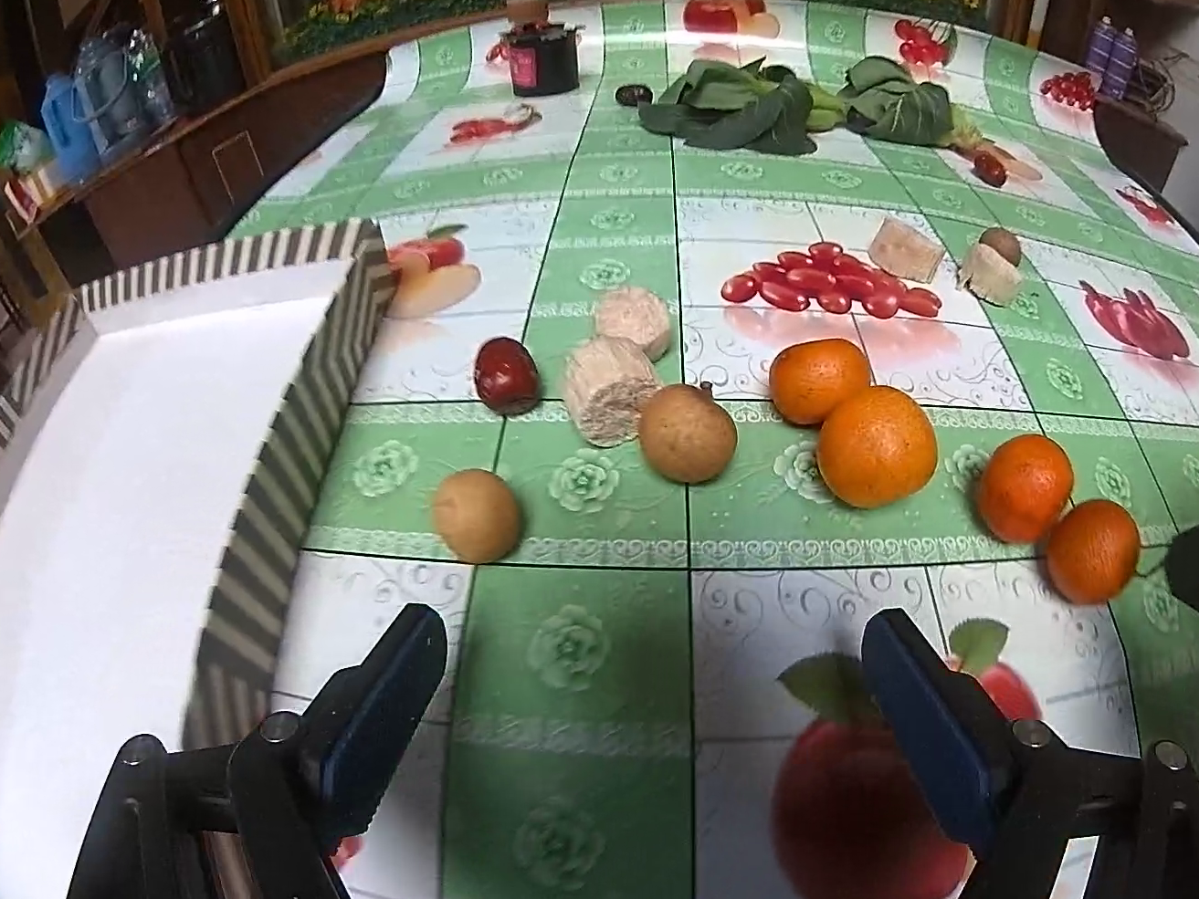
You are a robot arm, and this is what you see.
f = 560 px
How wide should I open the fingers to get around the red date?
2.1 cm.
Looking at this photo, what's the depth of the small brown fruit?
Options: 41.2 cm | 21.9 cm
21.9 cm
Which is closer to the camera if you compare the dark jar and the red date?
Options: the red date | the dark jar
the red date
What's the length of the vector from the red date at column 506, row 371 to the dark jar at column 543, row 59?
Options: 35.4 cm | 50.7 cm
35.4 cm
